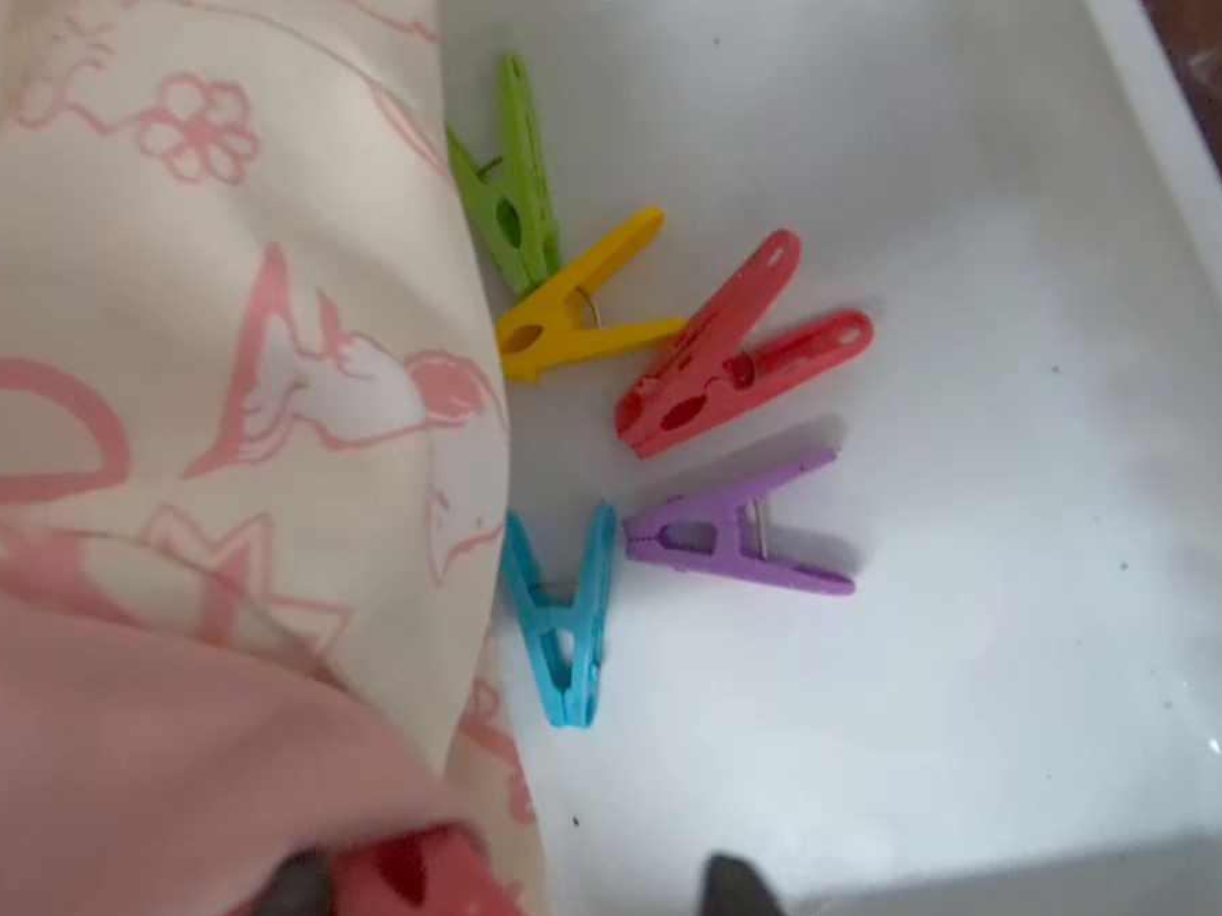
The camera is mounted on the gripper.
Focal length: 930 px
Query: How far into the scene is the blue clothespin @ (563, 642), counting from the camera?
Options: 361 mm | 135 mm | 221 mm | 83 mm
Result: 221 mm
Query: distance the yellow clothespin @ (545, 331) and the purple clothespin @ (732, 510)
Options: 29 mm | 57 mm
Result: 57 mm
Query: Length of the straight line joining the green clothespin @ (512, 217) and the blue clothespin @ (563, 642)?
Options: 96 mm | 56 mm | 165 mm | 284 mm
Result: 96 mm
